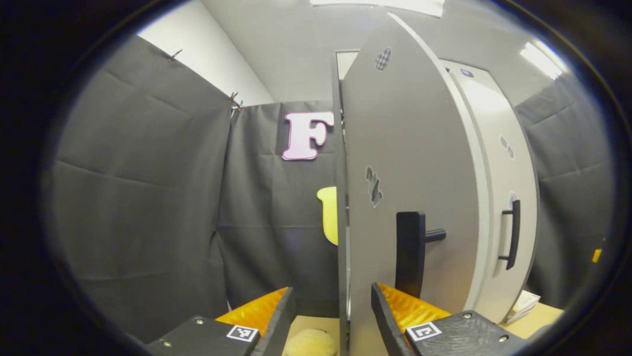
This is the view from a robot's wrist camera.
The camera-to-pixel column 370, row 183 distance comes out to 0.26 metres.
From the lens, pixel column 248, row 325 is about 0.07 metres away.
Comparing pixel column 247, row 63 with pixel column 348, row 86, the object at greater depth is pixel column 247, row 63.
